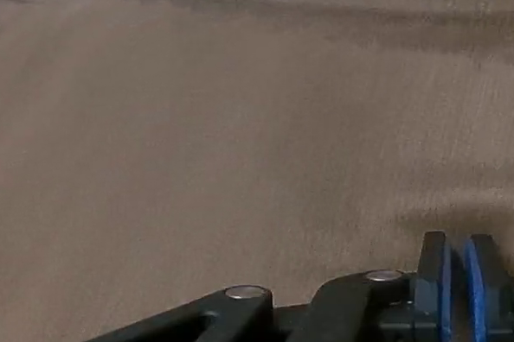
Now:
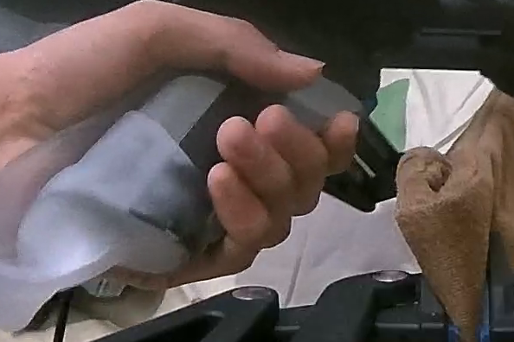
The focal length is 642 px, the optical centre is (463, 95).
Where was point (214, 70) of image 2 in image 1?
out of view
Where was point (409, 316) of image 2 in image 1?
on the gripper
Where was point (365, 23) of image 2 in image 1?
out of view
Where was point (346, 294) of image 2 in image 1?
on the gripper
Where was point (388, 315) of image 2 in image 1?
on the gripper
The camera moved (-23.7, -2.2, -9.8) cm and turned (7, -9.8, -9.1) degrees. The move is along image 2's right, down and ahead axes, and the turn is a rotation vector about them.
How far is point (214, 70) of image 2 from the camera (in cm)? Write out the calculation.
In image 1: out of view, so can't triangulate
Estimated depth ≈ 20.9 cm
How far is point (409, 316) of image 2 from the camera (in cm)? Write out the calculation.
In image 1: it moves with the camera, so can't triangulate
Estimated depth ≈ 9.4 cm
